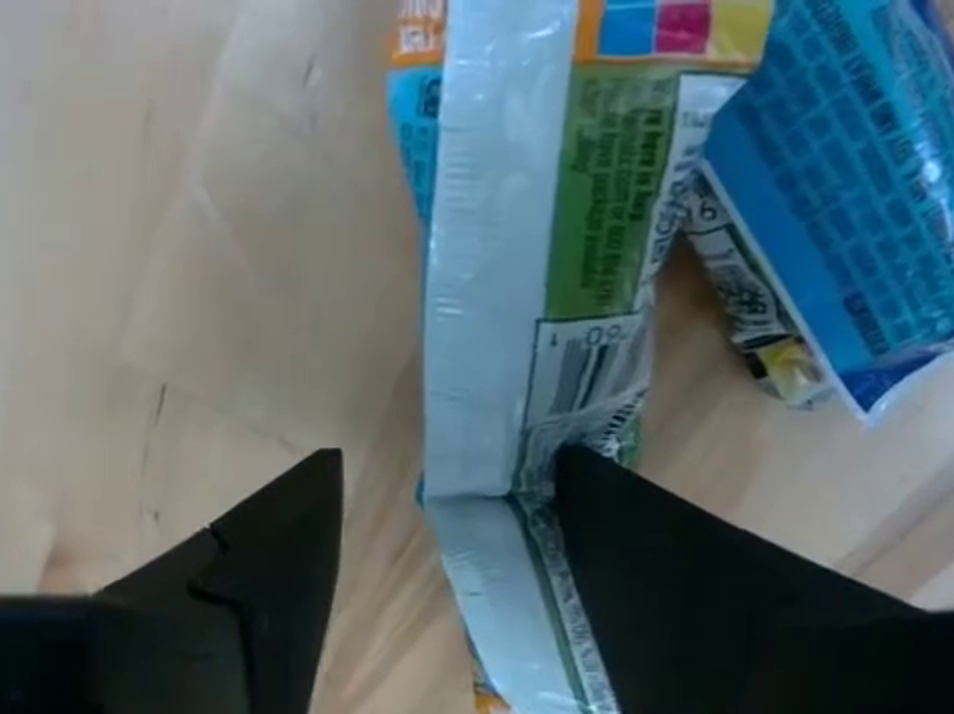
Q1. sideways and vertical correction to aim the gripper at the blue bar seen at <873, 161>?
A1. 4.6 centimetres right, then 5.2 centimetres up

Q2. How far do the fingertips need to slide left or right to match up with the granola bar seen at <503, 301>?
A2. 0.3 centimetres right

